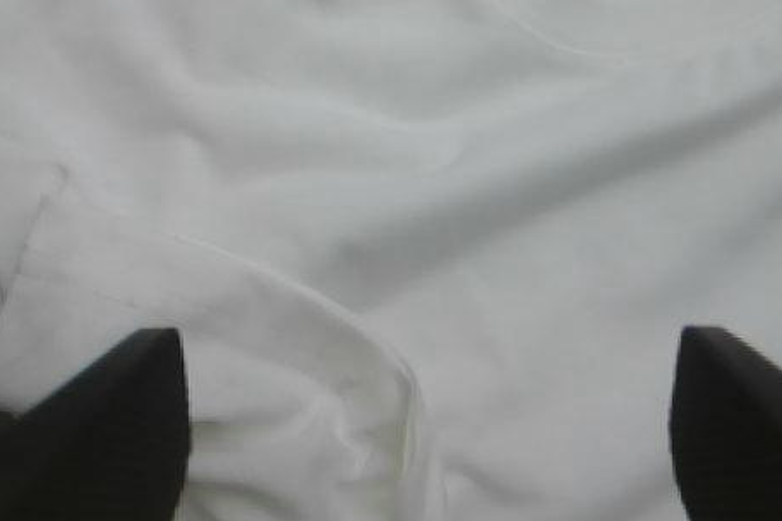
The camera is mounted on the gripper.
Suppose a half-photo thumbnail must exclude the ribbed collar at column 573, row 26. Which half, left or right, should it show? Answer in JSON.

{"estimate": "left"}

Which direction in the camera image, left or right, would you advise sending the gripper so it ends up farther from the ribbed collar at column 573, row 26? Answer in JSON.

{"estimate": "left"}

